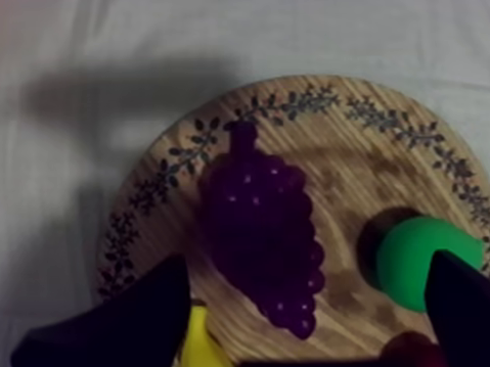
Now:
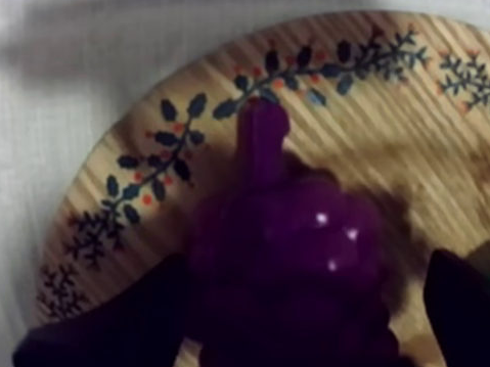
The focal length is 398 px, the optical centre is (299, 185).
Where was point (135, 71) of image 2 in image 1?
[178, 103]
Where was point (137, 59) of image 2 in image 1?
[179, 97]
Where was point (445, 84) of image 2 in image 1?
[349, 114]
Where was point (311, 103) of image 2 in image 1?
[275, 124]
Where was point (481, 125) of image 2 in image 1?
[373, 137]
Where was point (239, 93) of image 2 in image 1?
[237, 117]
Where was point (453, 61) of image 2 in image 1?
[354, 101]
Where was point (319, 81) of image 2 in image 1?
[279, 112]
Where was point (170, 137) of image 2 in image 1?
[199, 139]
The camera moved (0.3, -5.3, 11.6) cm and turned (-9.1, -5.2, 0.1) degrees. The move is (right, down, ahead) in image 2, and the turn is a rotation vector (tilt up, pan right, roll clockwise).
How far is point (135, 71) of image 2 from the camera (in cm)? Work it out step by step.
In image 1: (178, 103)
Lens distortion: too large to triangulate
Estimated depth ≈ 13.8 cm
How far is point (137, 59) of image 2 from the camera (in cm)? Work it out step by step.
In image 1: (179, 97)
Lens distortion: too large to triangulate
Estimated depth ≈ 13.7 cm
